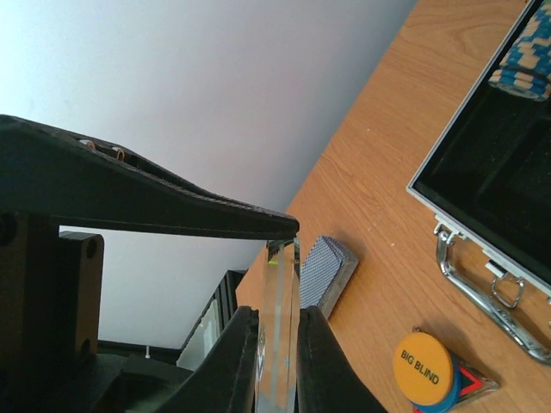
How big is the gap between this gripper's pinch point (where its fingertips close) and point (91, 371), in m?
0.084

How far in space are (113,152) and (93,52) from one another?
1.366 feet

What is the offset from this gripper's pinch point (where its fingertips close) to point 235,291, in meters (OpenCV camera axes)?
(-0.075, 0.128, 0.531)

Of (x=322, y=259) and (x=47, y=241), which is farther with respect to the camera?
(x=322, y=259)

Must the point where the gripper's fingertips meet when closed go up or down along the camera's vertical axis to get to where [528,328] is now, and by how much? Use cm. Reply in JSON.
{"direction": "down", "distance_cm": 4.5}

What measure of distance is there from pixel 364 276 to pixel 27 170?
323 millimetres

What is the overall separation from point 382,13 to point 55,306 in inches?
20.84

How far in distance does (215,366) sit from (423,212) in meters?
0.287

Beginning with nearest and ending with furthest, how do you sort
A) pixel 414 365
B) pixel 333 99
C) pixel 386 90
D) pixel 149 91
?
pixel 414 365, pixel 386 90, pixel 149 91, pixel 333 99

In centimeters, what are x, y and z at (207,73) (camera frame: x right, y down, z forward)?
(-9.7, -18.7, 47.7)

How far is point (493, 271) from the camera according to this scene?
0.676 ft

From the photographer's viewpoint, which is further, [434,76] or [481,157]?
[434,76]

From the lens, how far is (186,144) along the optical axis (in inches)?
20.76

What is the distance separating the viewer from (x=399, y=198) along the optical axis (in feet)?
1.113

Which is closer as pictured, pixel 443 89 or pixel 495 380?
pixel 495 380

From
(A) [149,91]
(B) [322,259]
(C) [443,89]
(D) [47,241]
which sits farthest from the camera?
(A) [149,91]

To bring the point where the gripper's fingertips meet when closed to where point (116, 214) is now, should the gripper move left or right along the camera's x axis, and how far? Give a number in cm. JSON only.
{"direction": "left", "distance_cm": 3.9}

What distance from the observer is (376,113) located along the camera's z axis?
41.6 cm

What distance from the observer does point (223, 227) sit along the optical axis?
0.300 feet

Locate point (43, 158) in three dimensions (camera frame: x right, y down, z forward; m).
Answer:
(-0.051, -0.010, 0.073)

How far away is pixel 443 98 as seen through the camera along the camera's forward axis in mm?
327

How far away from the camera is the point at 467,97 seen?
262mm

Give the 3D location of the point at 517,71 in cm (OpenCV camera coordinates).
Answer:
(16.1, -8.8, 22.1)

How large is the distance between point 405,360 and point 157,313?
59.4cm

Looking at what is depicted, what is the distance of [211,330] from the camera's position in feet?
2.163

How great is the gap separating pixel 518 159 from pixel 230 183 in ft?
1.392

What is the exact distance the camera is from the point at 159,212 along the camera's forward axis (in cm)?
8.4
